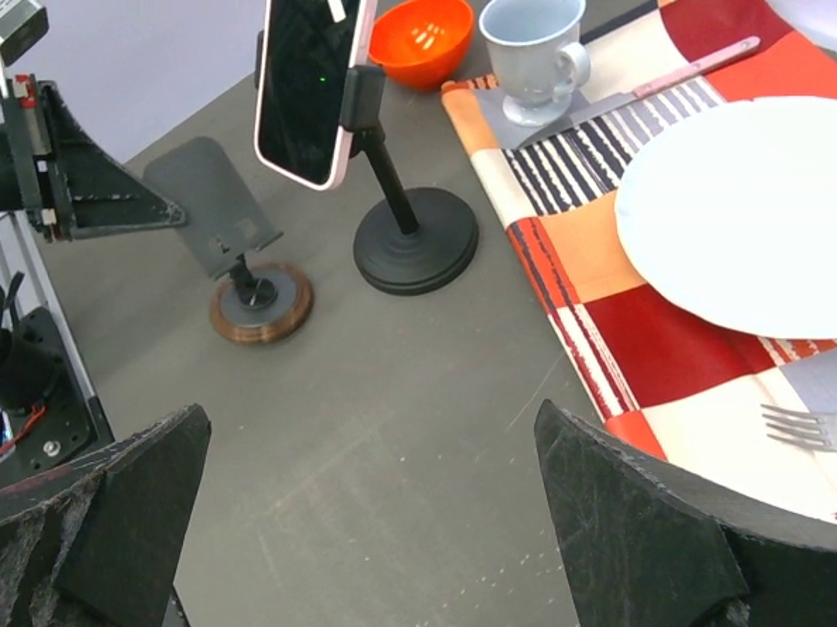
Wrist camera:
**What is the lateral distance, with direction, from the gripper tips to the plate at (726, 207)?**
Right by 26.1 centimeters

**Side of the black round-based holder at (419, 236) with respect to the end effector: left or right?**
Right

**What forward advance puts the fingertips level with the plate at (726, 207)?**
Roughly 26.1 centimeters

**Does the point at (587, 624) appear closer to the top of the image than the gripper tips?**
No

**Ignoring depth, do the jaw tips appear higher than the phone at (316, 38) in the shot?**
No

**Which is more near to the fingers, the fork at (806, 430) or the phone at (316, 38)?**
The phone

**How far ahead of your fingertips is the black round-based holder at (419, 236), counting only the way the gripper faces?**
Roughly 29.7 centimeters

